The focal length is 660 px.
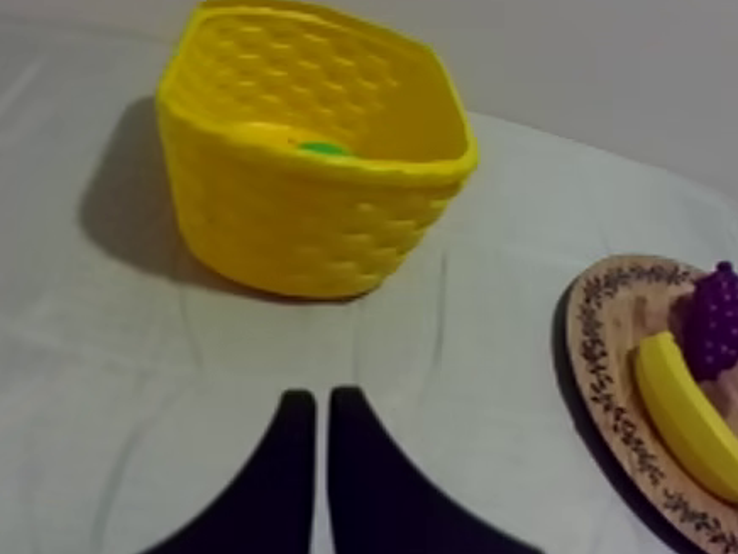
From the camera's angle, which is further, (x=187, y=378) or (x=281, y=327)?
(x=281, y=327)

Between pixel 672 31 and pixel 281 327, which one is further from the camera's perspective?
pixel 672 31

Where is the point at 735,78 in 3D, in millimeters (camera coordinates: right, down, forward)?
(454, -239, 685)

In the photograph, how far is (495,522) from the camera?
32.7cm

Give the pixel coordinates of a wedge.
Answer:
(324, 148)

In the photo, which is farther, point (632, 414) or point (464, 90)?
point (464, 90)

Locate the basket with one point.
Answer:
[305, 202]

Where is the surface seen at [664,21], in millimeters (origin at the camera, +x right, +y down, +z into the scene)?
(337, -284, 642)

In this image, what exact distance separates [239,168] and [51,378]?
0.148m

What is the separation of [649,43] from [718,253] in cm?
24.6

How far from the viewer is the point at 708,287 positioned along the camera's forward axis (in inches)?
19.47

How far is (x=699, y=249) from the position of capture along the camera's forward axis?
64.5 centimetres

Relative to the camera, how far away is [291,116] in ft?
1.795

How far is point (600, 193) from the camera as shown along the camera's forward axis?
66.1 centimetres

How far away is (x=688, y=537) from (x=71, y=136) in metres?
0.521

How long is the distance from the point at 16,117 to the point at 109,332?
245 mm

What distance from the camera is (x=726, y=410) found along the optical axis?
17.84 inches

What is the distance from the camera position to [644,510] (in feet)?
1.192

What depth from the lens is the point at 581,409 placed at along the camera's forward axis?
41.5cm
